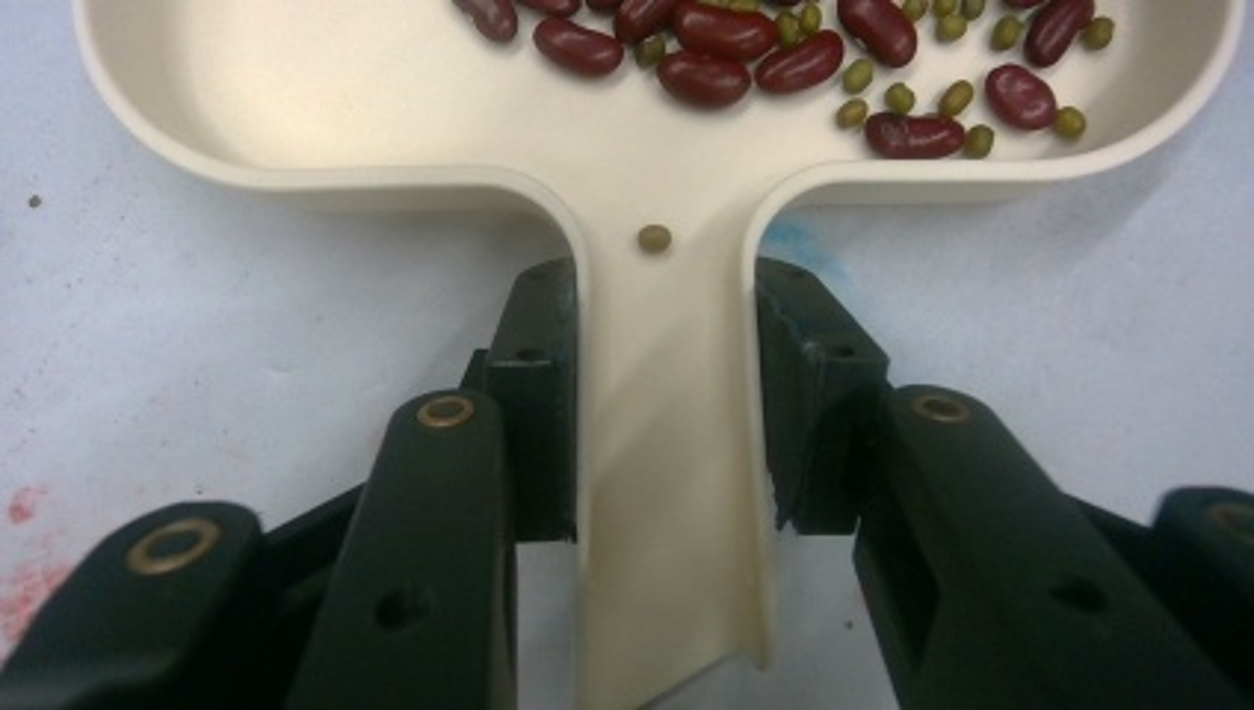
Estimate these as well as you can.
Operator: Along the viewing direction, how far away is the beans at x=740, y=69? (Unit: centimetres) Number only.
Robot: 10.1
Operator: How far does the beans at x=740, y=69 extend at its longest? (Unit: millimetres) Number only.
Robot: 15
